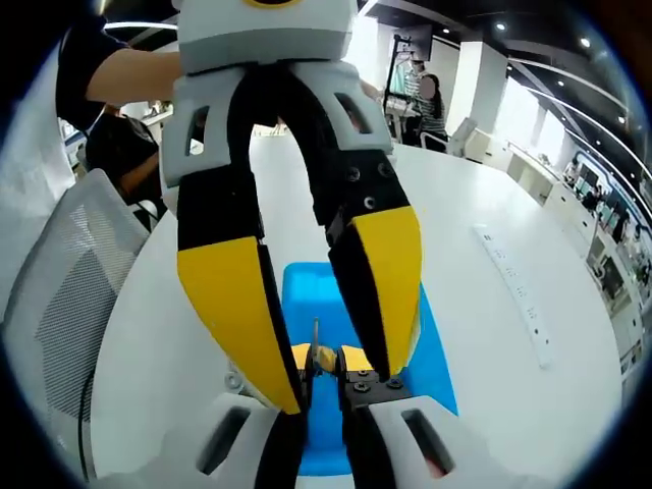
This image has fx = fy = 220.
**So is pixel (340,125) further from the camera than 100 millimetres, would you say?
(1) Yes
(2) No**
(2) No

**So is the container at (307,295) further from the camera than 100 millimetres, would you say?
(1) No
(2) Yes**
(2) Yes

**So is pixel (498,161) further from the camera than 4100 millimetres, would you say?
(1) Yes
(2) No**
(2) No

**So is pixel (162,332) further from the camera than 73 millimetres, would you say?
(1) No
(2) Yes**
(2) Yes

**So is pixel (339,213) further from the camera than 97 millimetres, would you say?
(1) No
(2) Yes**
(1) No

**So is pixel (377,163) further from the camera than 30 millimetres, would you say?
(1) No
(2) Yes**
(2) Yes

